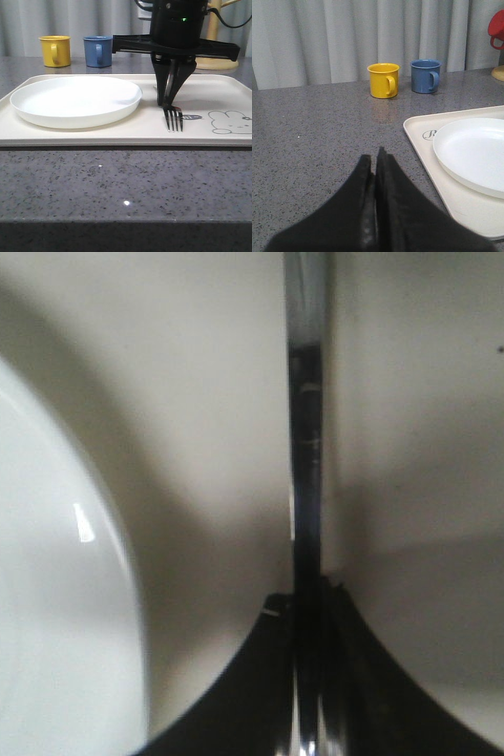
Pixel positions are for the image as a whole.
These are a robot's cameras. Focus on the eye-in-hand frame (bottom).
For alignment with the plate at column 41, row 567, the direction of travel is left.
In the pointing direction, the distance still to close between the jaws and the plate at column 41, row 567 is 11 mm.
